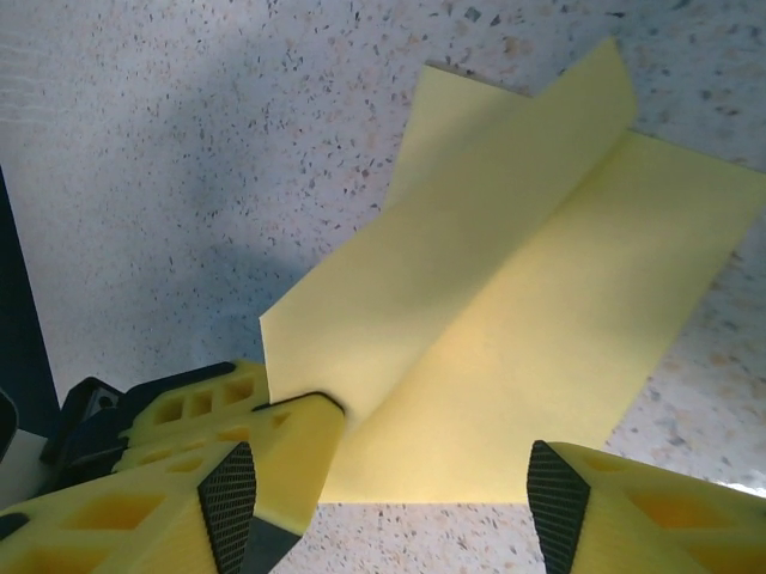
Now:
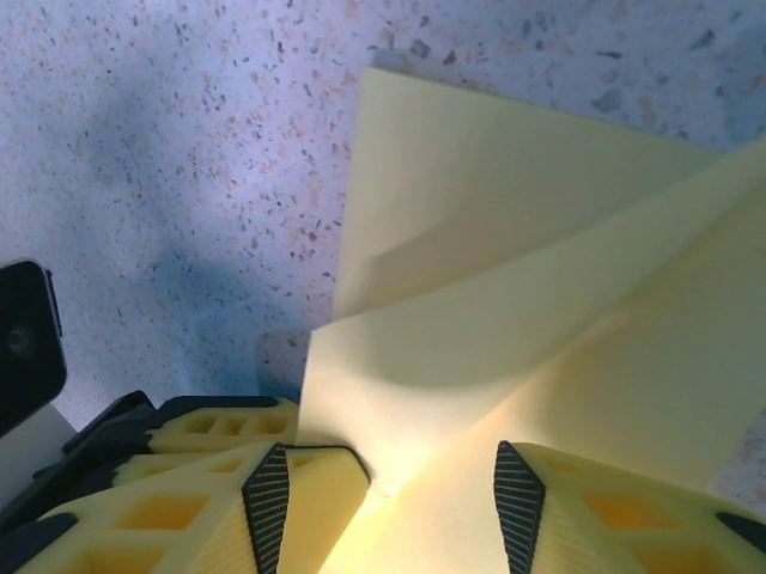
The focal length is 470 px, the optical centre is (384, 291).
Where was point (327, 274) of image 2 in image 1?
[374, 205]
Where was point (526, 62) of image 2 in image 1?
[553, 22]
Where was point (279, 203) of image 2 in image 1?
[339, 147]
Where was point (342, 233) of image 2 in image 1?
[392, 169]
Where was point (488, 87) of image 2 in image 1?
[523, 43]
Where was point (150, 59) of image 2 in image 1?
[239, 29]
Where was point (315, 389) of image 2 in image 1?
moved
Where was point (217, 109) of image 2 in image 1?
[294, 69]
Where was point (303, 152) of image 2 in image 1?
[366, 101]
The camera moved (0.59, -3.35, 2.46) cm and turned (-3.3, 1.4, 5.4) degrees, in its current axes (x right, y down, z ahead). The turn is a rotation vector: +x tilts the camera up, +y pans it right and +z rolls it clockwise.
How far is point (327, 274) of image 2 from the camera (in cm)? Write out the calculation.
Same point in image 1: (374, 205)
Lens distortion: small
With the camera's turn undone = (374, 205) rotated by (3.3, -1.4, -5.4) degrees = (353, 179)
Shift in y = 179 - 274 = -95 px
Pixels from centre = 179 - 291 = -112 px
Depth = (focal length × move down - pixels from centre × move ahead) / shift = (470 × (-3.35) - (-112) × 2.46) / (-95) = (-1574.5 - (-275.52)) / (-95) = -1298.98 / (-95) = 13.7 cm
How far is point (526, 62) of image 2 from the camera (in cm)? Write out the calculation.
Same point in image 1: (553, 22)
Lens distortion: small
With the camera's turn undone = (553, 22) rotated by (3.3, -1.4, -5.4) degrees = (518, -28)
Shift in y = -28 - 62 = -90 px
Pixels from centre = -28 - 291 = -319 px
Depth = (focal length × move down - pixels from centre × move ahead) / shift = (470 × (-3.35) - (-319) × 2.46) / (-90) = (-1574.5 - (-784.74)) / (-90) = -789.76 / (-90) = 8.8 cm
